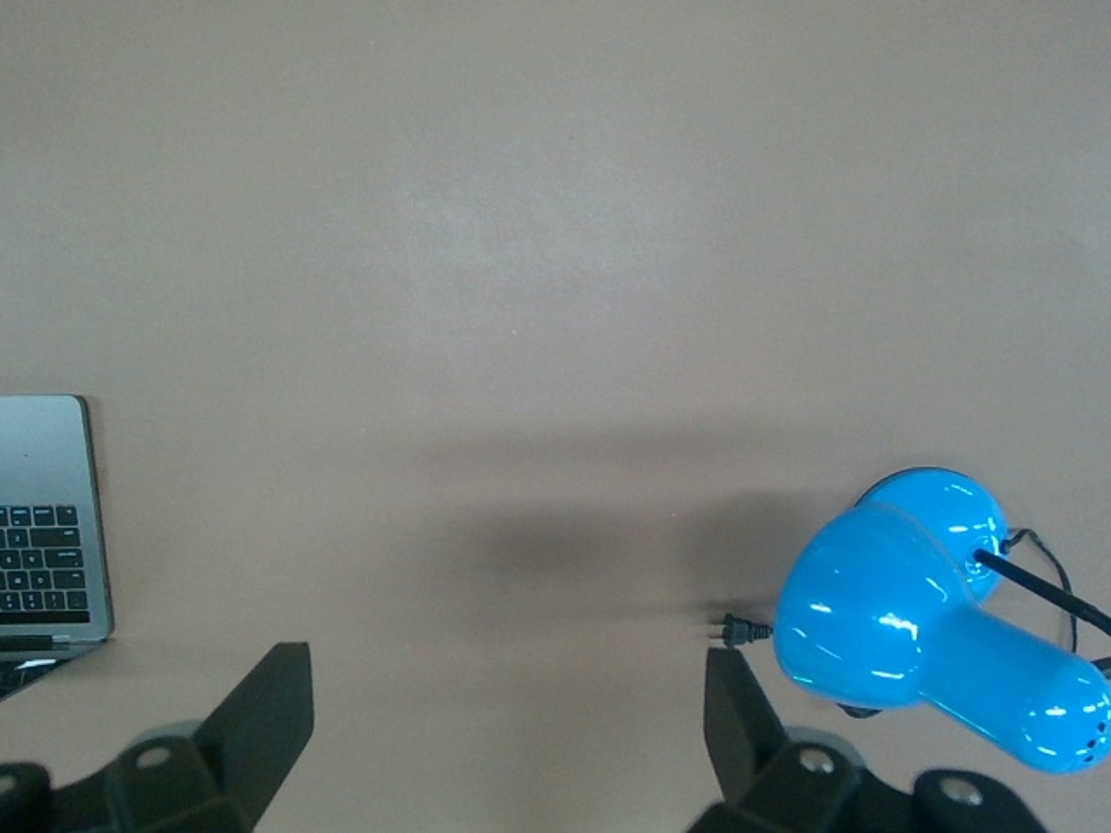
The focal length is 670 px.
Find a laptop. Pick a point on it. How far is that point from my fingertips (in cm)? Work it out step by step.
Where the fingertips would meet: at (515, 663), depth ≈ 16.4 cm
Laptop: at (46, 521), depth ≈ 55.4 cm
Forward = object depth - fingertip depth = 55.4 - 16.4 = 39.0 cm
Right of the fingertips ≈ -41.7 cm
Down from the fingertips ≈ 2.6 cm
Total distance = sqrt(forward^2 + right^2 + down^2) = sqrt(39.0^2 + (-41.7)^2 + 2.6^2) = 57.2 cm
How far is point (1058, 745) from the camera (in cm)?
27.7
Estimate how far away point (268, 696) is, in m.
0.13
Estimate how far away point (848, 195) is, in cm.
53.4
